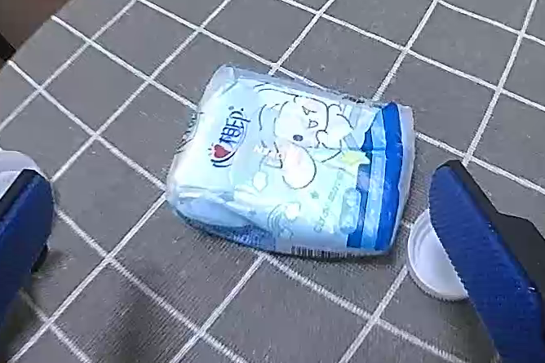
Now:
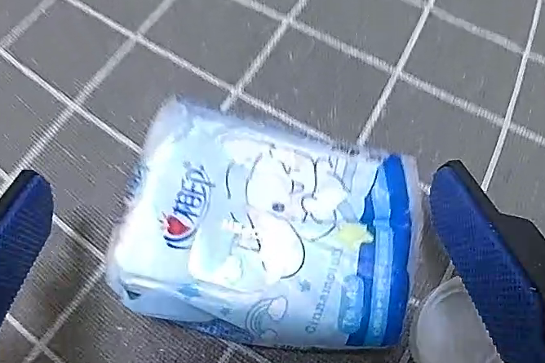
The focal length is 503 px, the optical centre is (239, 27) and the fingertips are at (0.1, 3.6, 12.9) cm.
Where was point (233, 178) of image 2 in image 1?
[264, 116]
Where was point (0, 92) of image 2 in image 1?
[90, 72]
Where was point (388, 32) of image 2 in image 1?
[401, 19]
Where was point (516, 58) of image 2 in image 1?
[512, 37]
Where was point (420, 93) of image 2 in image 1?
[425, 65]
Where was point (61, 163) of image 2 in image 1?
[137, 121]
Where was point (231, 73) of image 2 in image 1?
[273, 54]
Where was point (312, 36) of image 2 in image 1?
[338, 24]
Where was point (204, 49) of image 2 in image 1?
[252, 36]
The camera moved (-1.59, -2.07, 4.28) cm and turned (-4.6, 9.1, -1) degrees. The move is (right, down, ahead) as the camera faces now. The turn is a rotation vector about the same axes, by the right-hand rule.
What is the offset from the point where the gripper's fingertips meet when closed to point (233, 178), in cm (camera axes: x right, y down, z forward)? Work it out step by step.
Match in image 1: (264, 116)
Lens distortion: small
Without the rotation = (264, 116) rotated by (4.6, -9.1, 1) degrees = (183, 75)
Shift in y = 75 - 178 = -103 px
Pixels from centre = 75 - 27 = 48 px
Depth = (focal length * move down - pixels from centre * move ahead) / shift = (503 * (-2.07) - 48 * 4.28) / (-103) = (-1041.21 - 205.44) / (-103) = -1246.65 / (-103) = 12.1 cm
Right of the camera = (x - centre x) * depth / focal length = (233 - 239) * 12.1 / 503 = -0.1 cm
Down from the camera = (y - centre y) * depth / focal length = (178 - 27) * 12.1 / 503 = 3.6 cm
Offset = (right, down, depth) - fingertips = (-0.1, 3.6, 12.1) - (0.1, 3.6, 12.9) = (-0.2, 0.0, -0.8) cm
Between the fingers? yes
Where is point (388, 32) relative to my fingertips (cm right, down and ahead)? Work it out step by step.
Match in image 1: (401, 19)
Lens distortion: small
Without the rotation = (401, 19) rotated by (4.6, -9.1, 1) degrees = (317, -19)
Shift in x = 317 - 388 = -71 px
Pixels from centre = 317 - 239 = 78 px
Depth = (focal length * move right - pixels from centre * move ahead) / shift = (503 * (-1.59) - 78 * 4.28) / (-71) = (-799.77 - 333.84) / (-71) = -1133.61 / (-71) = 16.0 cm
Right of the camera ≈ 4.9 cm
Down from the camera ≈ 0.1 cm
Offset = (right, down, depth) - fingertips = (4.9, 0.1, 16.0) - (0.1, 3.6, 12.9) = (4.8, -3.5, 3.1) cm
Between the fingers? no
